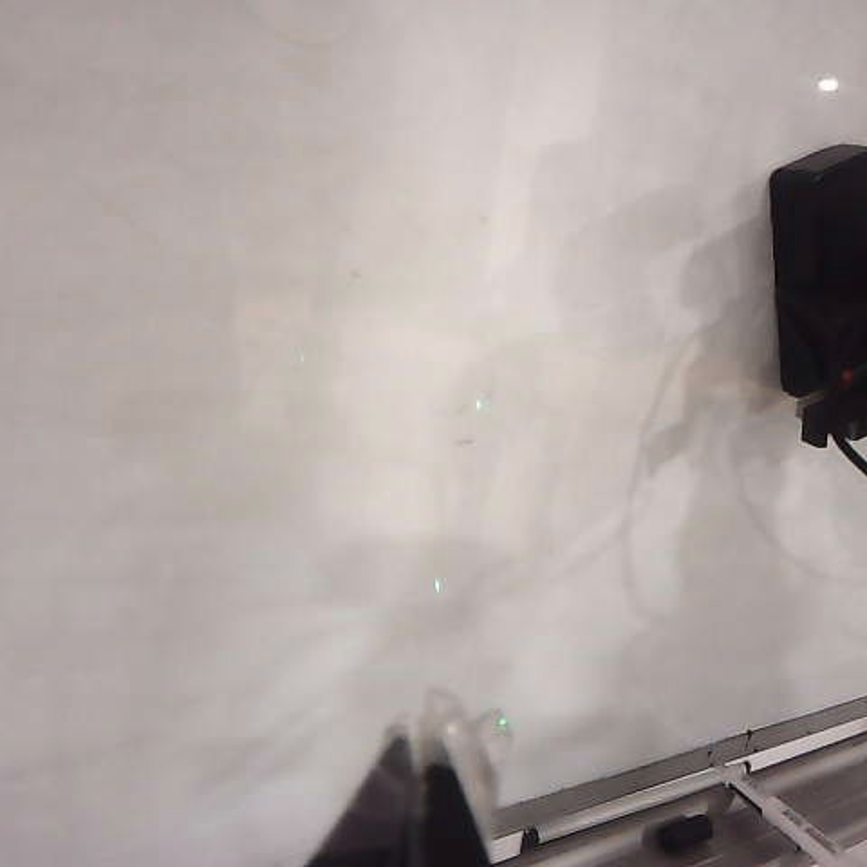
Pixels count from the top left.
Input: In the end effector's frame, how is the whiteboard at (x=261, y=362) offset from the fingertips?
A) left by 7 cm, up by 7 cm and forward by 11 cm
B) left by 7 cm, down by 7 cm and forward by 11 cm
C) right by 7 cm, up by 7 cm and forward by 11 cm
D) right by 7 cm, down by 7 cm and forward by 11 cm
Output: A)
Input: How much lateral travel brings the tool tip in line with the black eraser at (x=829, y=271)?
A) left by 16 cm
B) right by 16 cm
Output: B)
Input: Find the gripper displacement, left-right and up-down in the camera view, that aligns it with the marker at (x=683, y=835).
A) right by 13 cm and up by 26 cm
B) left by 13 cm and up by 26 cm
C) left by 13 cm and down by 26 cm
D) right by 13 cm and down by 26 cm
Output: D)
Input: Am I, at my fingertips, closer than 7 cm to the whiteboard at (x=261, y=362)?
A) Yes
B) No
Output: B)
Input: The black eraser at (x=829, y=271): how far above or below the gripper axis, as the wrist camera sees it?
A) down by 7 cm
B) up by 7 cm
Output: B)
